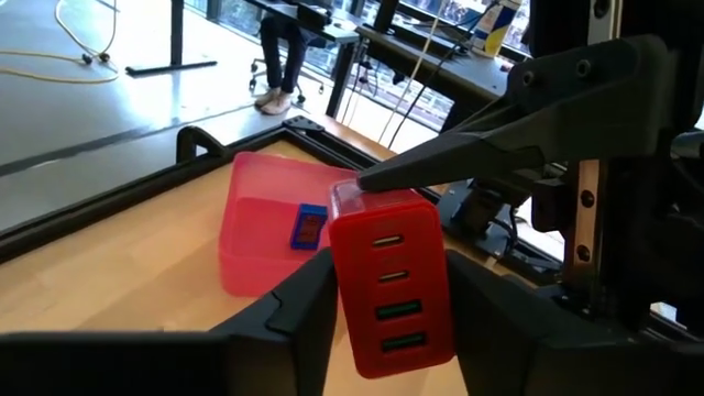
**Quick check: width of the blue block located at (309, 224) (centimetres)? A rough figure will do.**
The blue block located at (309, 224): about 3 centimetres.

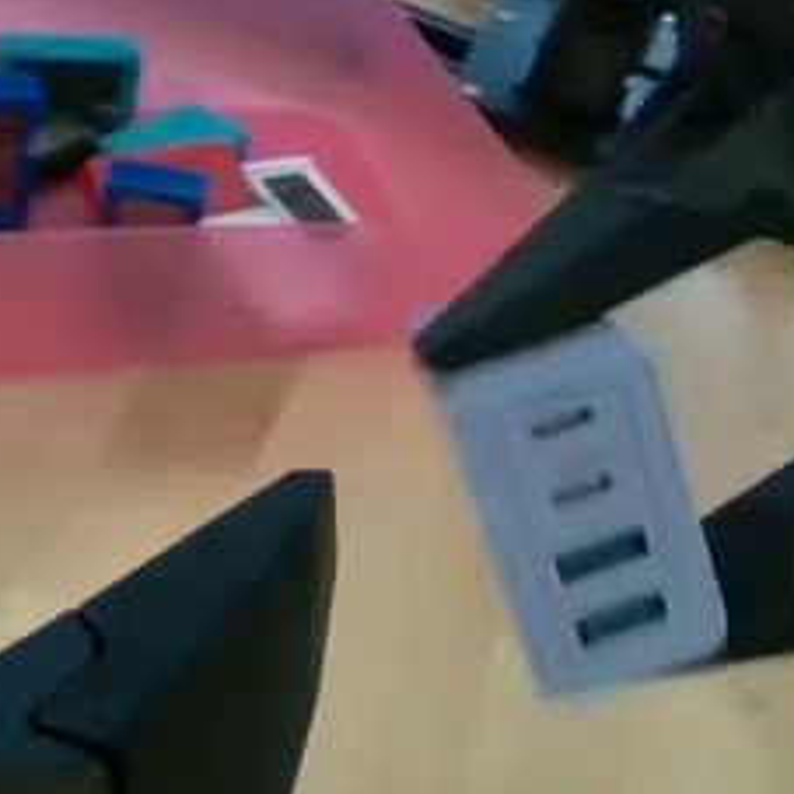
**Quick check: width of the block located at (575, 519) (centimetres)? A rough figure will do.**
The block located at (575, 519): about 3 centimetres.

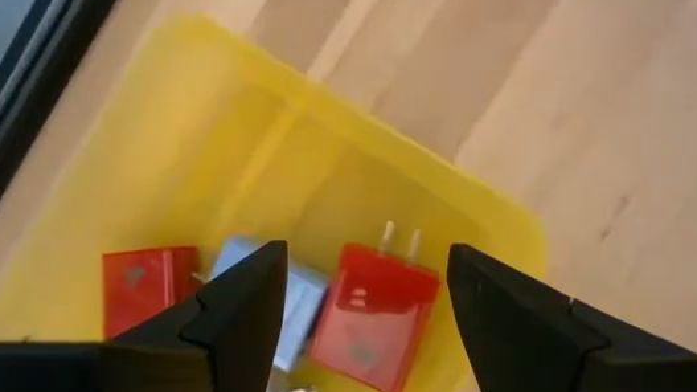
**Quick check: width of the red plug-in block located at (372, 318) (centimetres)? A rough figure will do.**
The red plug-in block located at (372, 318): about 4 centimetres.

